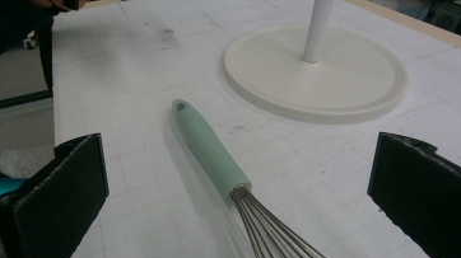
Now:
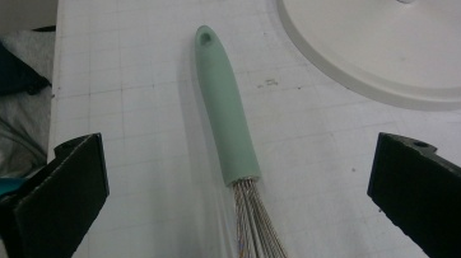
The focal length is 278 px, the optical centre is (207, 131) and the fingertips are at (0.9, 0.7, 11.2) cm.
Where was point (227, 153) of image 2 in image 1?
[218, 173]
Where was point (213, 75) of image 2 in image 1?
[193, 125]
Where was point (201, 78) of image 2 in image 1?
[184, 131]
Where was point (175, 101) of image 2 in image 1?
[165, 156]
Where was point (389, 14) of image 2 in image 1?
[306, 71]
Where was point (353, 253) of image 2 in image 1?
[348, 233]
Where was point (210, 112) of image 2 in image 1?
[198, 151]
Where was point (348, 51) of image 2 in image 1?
[288, 96]
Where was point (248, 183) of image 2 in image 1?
[244, 190]
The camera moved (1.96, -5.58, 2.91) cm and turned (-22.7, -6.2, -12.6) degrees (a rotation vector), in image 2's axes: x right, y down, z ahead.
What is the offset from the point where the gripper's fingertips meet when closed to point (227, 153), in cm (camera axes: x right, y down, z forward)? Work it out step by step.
In image 1: (218, 173)
Lens distortion: small
Without the rotation = (218, 173) rotated by (22.7, 6.2, 12.6) degrees = (252, 67)
Shift in y = 67 - 153 = -86 px
Pixels from centre = 67 - 131 = -64 px
Depth = (focal length × move down - pixels from centre × move ahead) / shift = (278 × (-5.58) - (-64) × 2.91) / (-86) = (-1551.24 - (-186.24)) / (-86) = -1365 / (-86) = 15.9 cm
Right of the camera = (x - centre x) × depth / focal length = (227 - 207) × 15.9 / 278 = 1.1 cm
Down from the camera = (y - centre y) × depth / focal length = (153 - 131) × 15.9 / 278 = 1.3 cm
From the fingertips = (right, down, depth) - fingertips = (1.1, 1.3, 15.9) - (0.9, 0.7, 11.2) = (0.2, 0.6, 4.7) cm
Would the fingertips close on that exact spot? no
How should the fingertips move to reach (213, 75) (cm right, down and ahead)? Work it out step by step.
In image 1: (193, 125)
Lens distortion: small
Without the rotation = (193, 125) rotated by (22.7, 6.2, 12.6) degrees = (238, 9)
Shift in y = 9 - 75 = -66 px
Pixels from centre = 9 - 131 = -122 px
Depth = (focal length × move down - pixels from centre × move ahead) / shift = (278 × (-5.58) - (-122) × 2.91) / (-66) = (-1551.24 - (-355.02)) / (-66) = -1196.22 / (-66) = 18.1 cm
Right of the camera = (x - centre x) × depth / focal length = (213 - 207) × 18.1 / 278 = 0.4 cm
Down from the camera = (y - centre y) × depth / focal length = (75 - 131) × 18.1 / 278 = -3.6 cm
From the fingertips = (right, down, depth) - fingertips = (0.4, -3.6, 18.1) - (0.9, 0.7, 11.2) = (-0.5, -4.3, 6.9) cm
Would the fingertips close on that exact spot? no
